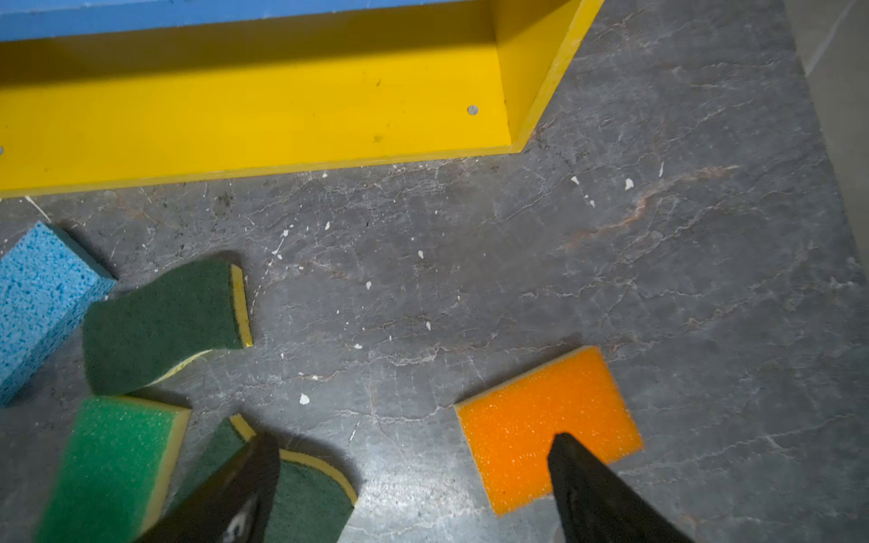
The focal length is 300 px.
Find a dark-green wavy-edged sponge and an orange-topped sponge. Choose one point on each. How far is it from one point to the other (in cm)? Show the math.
Dark-green wavy-edged sponge: at (146, 332), depth ≈ 22.6 cm
Orange-topped sponge: at (565, 397), depth ≈ 22.0 cm
Offset across the image ≈ 31.2 cm
Depth offset = 22.6 - 22.0 = 0.6 cm
Distance = √(offset across the image² + depth offset²) = √(31.2² + 0.6²) = 31.2 cm
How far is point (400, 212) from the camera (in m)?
0.27
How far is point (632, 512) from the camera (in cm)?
6.3
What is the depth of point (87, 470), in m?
0.22
